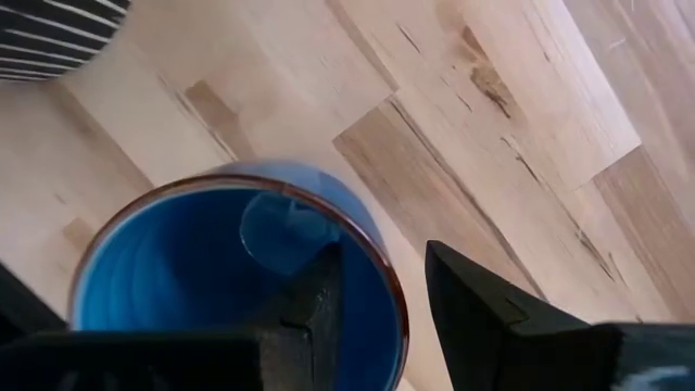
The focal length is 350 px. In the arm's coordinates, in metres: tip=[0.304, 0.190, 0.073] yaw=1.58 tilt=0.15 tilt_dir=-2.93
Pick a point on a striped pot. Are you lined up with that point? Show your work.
Striped pot: pixel (57, 32)
Where the gripper would land: (377, 199)
Error right in the image ≈ -0.130 m
Error up in the image ≈ 0.075 m
Image right, in the arm's axes = (cos(yaw), sin(yaw)) = (cos(1.58), sin(1.58)) = (-0.009, 1.000)
Image up, in the arm's axes = (-sin(yaw), cos(yaw)) = (-1.000, -0.009)
Move = error right × image right + error up × image up = -0.130 × (-0.009, 1.000) + 0.075 × (-1.000, -0.009) = (-0.074, -0.131) m
Target = tip + move = (0.304, 0.190) + (-0.074, -0.131) = (0.230, 0.059) m
Distance to move = √((-0.074)² + (-0.131)²) = 0.150 m
Lined up (within 0.02 m)? 0.150 ≥ 0.02, so no
